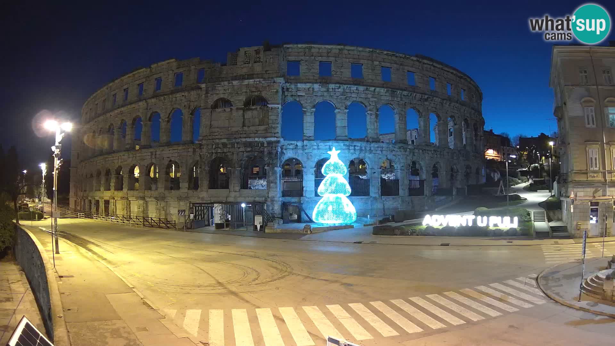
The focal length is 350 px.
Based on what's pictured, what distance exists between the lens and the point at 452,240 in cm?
2586

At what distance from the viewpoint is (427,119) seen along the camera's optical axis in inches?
1661

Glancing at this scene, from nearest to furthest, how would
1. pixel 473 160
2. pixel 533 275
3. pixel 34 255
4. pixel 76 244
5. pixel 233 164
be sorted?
1. pixel 533 275
2. pixel 34 255
3. pixel 76 244
4. pixel 233 164
5. pixel 473 160

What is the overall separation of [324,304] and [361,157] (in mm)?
27520

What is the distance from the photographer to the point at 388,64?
40.1 meters

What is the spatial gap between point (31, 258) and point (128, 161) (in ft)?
88.0

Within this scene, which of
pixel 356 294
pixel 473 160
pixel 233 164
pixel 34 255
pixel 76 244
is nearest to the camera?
pixel 356 294

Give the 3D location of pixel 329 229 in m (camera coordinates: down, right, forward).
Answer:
(5.14, 1.96, 31.59)

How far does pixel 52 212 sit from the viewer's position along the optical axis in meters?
21.7

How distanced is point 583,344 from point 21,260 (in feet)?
111

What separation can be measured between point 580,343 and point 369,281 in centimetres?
728

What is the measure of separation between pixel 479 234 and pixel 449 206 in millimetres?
13139

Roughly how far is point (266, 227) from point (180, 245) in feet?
28.2

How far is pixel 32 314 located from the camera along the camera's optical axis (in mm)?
16750

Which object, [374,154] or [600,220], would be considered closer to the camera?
[600,220]

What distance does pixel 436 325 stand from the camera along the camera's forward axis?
980cm

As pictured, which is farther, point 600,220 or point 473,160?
point 473,160

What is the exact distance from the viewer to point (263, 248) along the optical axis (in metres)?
23.6

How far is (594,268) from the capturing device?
52.7 feet

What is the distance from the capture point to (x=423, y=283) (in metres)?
14.1

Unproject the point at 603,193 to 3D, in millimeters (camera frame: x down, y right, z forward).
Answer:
(1531, 22643, 26703)

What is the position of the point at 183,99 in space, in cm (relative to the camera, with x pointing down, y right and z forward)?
(-873, -1470, 4147)

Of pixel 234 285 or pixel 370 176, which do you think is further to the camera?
pixel 370 176
